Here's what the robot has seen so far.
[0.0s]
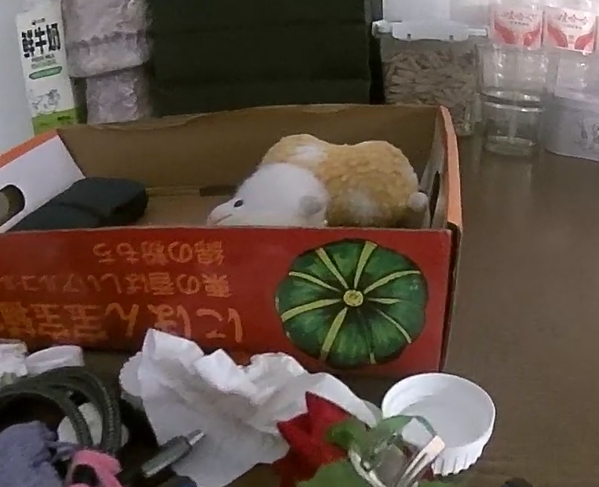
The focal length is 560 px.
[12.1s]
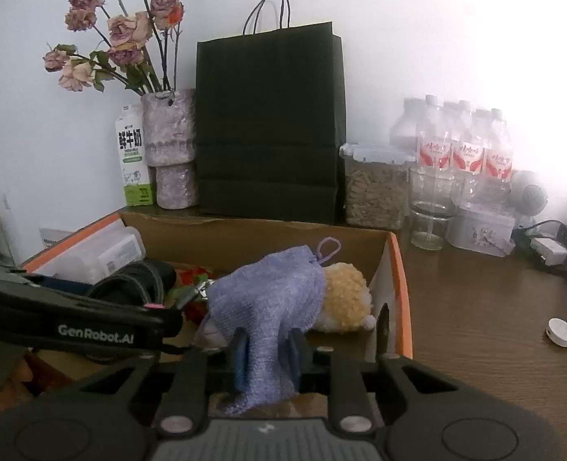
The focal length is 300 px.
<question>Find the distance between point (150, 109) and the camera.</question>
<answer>51.4 cm.</answer>
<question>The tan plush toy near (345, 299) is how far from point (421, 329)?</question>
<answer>9.5 cm.</answer>
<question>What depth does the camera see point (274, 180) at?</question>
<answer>50.1 cm.</answer>
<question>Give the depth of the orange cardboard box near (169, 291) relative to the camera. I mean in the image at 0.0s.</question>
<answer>23.4 cm.</answer>
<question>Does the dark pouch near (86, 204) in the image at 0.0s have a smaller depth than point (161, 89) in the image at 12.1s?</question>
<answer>Yep.</answer>
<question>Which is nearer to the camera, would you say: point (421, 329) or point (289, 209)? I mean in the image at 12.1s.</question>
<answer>Point (421, 329).</answer>
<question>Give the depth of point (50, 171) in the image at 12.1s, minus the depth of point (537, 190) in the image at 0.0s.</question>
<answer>42.7 cm.</answer>
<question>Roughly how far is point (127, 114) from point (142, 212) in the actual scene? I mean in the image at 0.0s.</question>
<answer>32.3 cm.</answer>
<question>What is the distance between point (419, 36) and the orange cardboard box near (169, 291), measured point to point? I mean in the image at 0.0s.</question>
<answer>43.6 cm.</answer>
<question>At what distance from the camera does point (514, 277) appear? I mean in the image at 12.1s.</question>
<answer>33.0 cm.</answer>
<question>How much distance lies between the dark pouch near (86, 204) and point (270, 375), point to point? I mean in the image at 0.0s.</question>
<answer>24.1 cm.</answer>
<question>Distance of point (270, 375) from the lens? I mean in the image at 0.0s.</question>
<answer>21.0 cm.</answer>
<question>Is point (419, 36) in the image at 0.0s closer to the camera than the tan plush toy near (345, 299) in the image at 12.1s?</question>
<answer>Nope.</answer>
